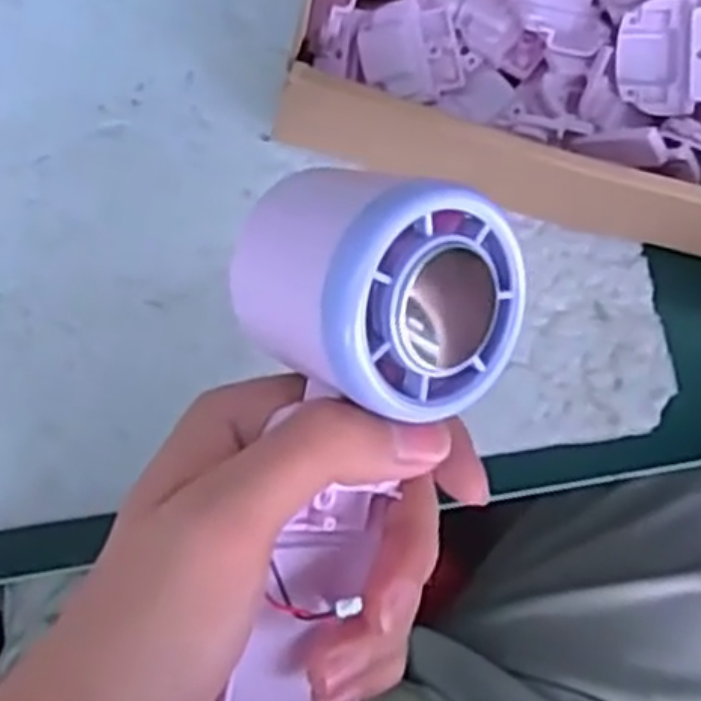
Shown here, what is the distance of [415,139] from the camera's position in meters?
0.294

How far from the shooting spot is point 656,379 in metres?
0.356

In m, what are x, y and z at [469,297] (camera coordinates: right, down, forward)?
(0.028, -0.013, 0.235)

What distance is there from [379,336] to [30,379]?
0.172 meters

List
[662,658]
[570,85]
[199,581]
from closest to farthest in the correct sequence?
[199,581], [570,85], [662,658]

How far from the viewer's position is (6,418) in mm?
345

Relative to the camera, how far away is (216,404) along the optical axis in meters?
0.257

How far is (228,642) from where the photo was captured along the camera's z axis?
229 mm

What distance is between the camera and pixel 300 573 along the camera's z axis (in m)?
0.270

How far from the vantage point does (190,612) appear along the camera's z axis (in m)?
0.224

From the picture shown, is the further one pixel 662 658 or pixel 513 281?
pixel 662 658

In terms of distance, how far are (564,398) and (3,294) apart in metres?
0.201

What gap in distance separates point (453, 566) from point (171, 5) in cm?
37.4

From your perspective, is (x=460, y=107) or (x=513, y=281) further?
(x=460, y=107)

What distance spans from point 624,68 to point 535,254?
7.1 centimetres

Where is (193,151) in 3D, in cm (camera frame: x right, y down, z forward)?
(-5.7, -7.3, 35.1)

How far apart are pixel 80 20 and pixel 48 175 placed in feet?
0.195

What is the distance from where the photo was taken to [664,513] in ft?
1.818

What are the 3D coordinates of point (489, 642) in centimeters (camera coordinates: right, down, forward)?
(6.9, 14.6, 53.6)

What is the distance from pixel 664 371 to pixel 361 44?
0.509 ft

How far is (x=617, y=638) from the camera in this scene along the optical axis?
20.45 inches

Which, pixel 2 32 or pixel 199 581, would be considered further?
pixel 2 32

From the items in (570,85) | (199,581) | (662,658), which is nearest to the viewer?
(199,581)
